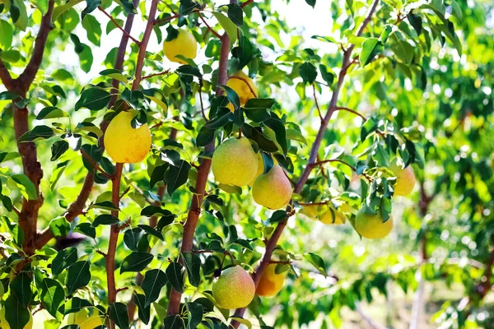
The physical width of the ripe pear at <127, 140> comes out to 0.08 meters.
Judging from the image, the green leaf at <52, 296> is about 0.07 meters long.
Measured across, the green pear at <235, 162> comes to 0.08 meters.
The distance separating the green pear at <235, 162> and the ripe pear at <127, 140> is roughly 0.18 meters.
In reality, the green leaf at <52, 296> is 0.04 meters wide.
